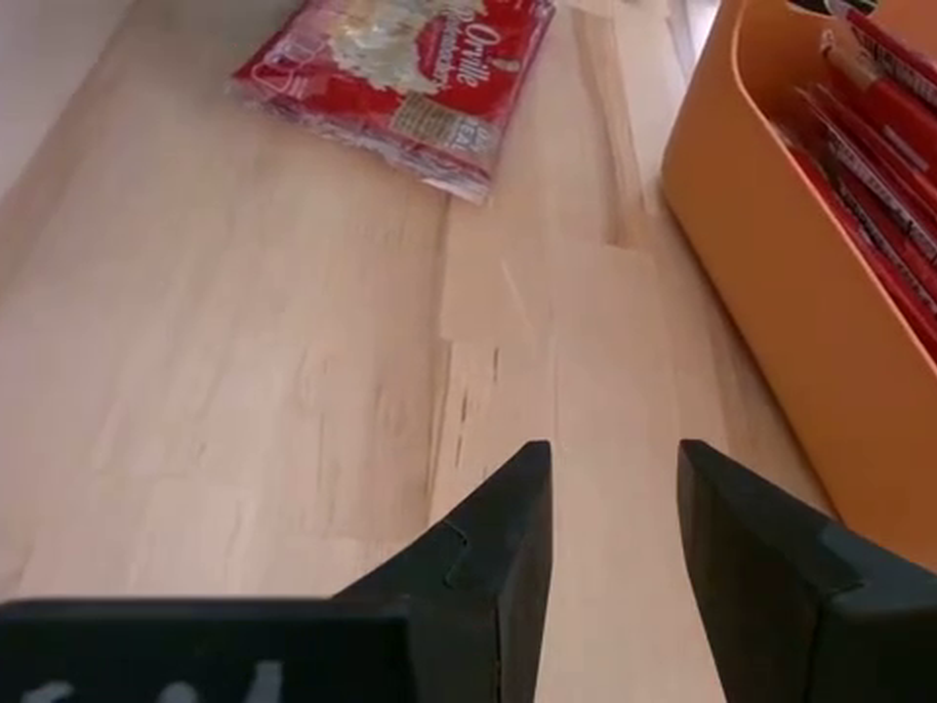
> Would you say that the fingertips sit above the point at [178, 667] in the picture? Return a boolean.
True.
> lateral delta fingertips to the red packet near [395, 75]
It's 8.8 cm to the left.
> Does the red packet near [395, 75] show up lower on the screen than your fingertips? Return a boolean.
False.
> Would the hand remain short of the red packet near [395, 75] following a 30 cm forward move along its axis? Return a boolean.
False
